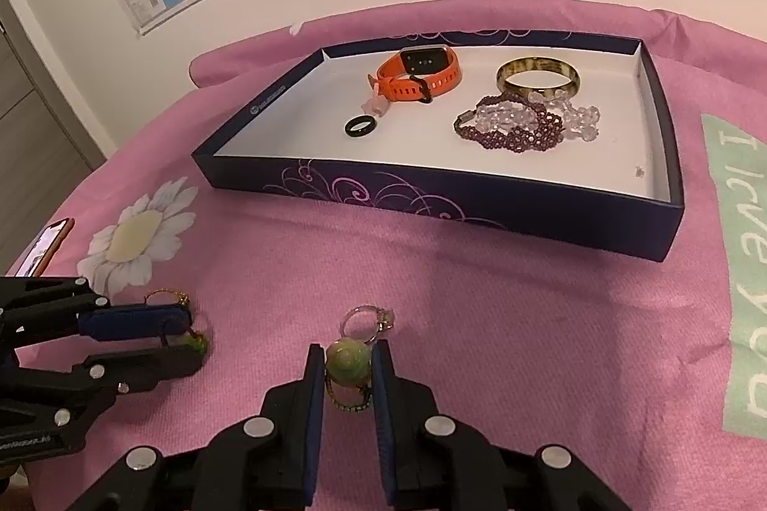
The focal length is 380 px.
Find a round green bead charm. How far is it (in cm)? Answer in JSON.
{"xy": [348, 357], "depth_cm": 12.2}
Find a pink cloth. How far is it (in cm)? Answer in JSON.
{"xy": [603, 354], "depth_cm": 10.8}
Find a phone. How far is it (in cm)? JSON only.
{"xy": [48, 242], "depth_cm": 34.9}
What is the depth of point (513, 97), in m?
0.195
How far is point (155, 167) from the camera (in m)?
0.365
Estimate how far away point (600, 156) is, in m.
0.165
